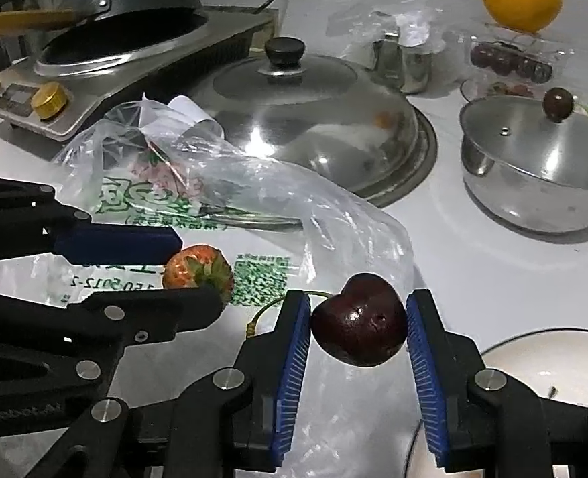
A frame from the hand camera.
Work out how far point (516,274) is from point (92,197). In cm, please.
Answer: 33.2 centimeters
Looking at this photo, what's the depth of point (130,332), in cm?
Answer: 12.5 centimeters
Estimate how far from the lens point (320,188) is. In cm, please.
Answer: 26.1 centimeters
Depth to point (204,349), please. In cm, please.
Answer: 24.8 centimeters
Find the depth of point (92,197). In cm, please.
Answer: 30.1 centimeters
